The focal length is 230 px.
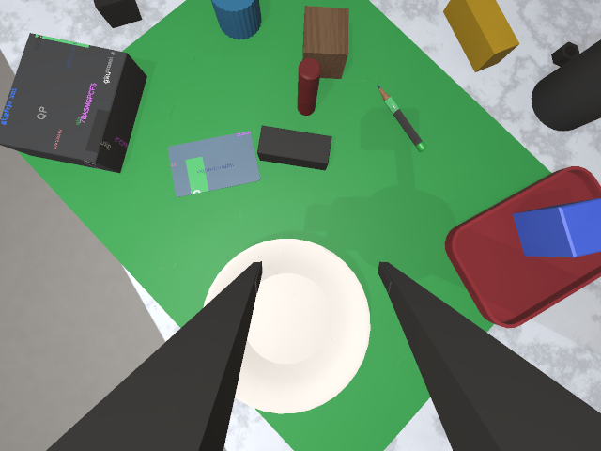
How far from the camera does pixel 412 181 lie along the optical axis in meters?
0.24

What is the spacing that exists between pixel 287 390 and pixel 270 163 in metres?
0.21

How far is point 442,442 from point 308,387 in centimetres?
14.2

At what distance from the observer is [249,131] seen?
0.24 m

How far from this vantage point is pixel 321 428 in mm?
216

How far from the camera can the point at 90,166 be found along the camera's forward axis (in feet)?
0.74

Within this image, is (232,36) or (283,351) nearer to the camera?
(283,351)

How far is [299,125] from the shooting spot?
0.797 ft

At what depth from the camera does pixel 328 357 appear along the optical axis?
21.4 cm

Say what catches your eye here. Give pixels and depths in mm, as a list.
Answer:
- tray [503, 261]: 234 mm
- box [294, 147]: 219 mm
- plate [299, 326]: 220 mm
- block [327, 38]: 218 mm
- pencil [403, 120]: 239 mm
- cylinder [308, 85]: 198 mm

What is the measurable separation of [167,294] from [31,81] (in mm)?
226

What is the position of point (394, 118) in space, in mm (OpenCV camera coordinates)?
(101, -114, 247)

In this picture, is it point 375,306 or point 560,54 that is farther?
point 560,54

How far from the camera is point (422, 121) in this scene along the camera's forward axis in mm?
248

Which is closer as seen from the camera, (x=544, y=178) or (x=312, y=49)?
(x=312, y=49)

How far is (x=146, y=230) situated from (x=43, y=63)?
172 mm

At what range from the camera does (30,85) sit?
0.674ft

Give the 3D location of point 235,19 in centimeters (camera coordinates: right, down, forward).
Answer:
(-6.4, -20.4, 22.8)
